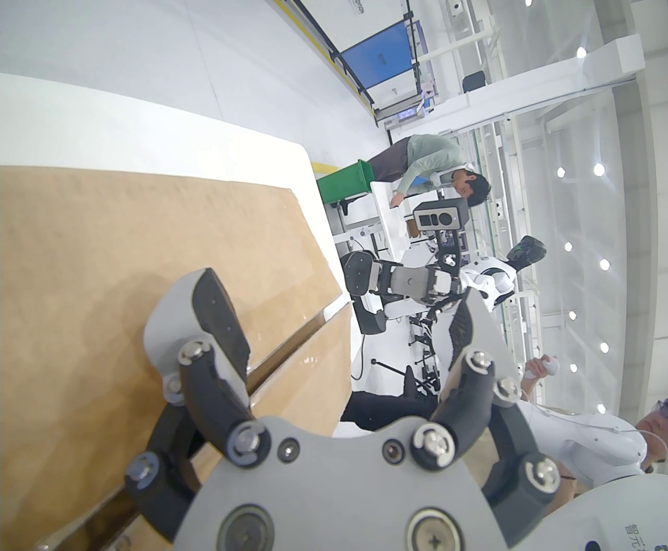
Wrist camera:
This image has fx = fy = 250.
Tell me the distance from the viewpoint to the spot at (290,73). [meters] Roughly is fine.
2.08
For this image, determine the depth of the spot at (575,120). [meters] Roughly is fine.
3.91
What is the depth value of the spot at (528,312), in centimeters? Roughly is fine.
528
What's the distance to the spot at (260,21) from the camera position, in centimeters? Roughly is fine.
178
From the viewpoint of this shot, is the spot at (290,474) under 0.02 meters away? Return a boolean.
False
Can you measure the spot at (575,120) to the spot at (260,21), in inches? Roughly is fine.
204
